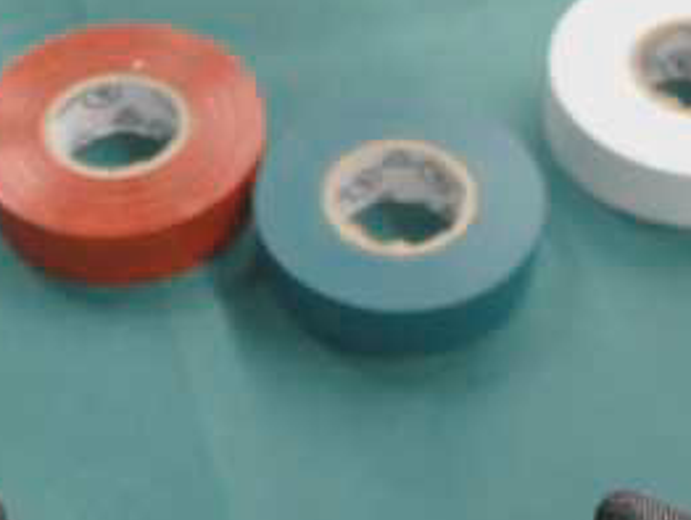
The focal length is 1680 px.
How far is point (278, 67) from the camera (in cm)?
46.2
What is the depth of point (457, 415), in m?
0.397
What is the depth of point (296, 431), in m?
0.395
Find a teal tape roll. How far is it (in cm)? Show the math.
Position in the image: (399, 212)
Edge pixels: (259, 229), (539, 229)
Apparent size = 539 - 259 = 280 px
Physical size ~ 6.7 cm
Depth = focal length * physical size / apparent size = 1680 * 6.7 / 280 = 40.2 cm
